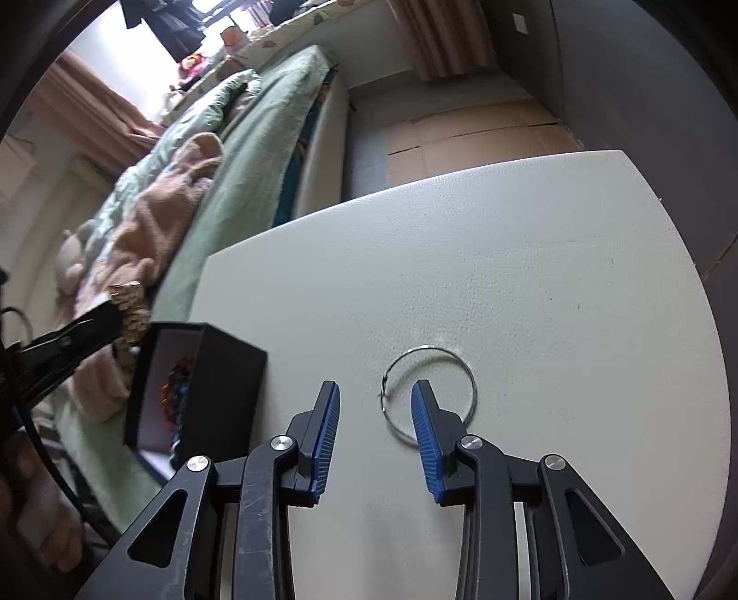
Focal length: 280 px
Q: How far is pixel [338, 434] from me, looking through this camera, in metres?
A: I'd say 0.155 metres.
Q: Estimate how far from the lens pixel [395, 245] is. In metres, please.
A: Pixel [395, 245] sits about 0.189 metres away.
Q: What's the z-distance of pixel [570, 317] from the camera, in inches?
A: I'd say 4.9 inches.
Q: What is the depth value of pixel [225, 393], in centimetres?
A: Maybe 16.0 centimetres.
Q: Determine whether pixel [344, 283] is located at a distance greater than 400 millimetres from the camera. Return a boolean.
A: False
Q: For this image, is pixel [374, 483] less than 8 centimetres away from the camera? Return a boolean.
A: False
